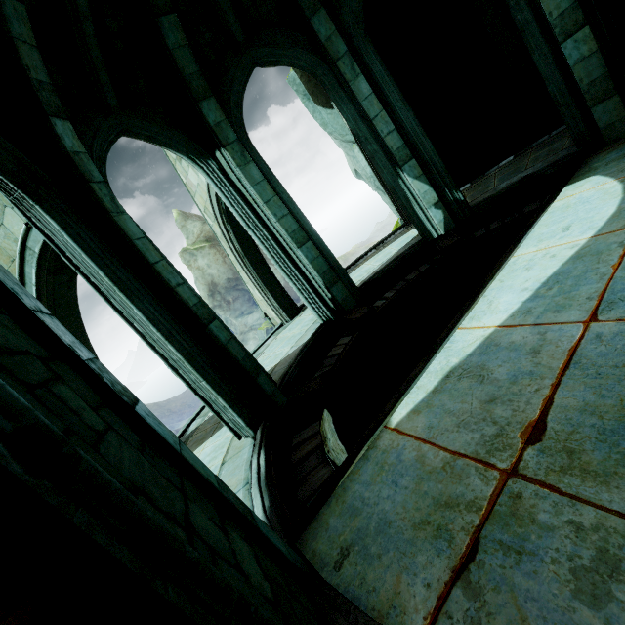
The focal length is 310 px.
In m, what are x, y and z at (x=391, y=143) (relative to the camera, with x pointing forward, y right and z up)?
(7.25, 1.82, 3.93)

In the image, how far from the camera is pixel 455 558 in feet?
6.44

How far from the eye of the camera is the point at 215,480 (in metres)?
2.20

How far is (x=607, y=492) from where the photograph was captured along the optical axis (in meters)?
1.75

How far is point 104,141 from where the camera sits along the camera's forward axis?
5512mm

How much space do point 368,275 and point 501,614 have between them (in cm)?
790

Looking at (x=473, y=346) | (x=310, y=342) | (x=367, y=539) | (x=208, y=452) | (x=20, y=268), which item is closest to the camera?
(x=367, y=539)

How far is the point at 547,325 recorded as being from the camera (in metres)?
3.06

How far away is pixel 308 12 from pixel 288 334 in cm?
749

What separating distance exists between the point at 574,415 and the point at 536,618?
1269mm

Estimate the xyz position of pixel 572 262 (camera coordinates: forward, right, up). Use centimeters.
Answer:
(361, 301, 58)

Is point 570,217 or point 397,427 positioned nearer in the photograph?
point 397,427

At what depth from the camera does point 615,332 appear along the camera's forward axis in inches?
99.3

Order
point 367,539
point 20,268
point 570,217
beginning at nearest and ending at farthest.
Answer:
point 367,539 < point 570,217 < point 20,268

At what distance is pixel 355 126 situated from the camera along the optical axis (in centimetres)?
743

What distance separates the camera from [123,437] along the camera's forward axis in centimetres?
156

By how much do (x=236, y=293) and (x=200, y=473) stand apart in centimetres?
5081

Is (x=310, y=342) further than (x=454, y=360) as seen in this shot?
Yes

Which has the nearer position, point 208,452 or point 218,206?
point 208,452

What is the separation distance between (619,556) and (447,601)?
0.91 metres

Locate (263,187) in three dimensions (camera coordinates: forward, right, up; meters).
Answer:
(6.97, -1.10, 2.78)

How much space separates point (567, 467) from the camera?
1972 mm

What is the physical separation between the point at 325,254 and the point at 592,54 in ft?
18.7
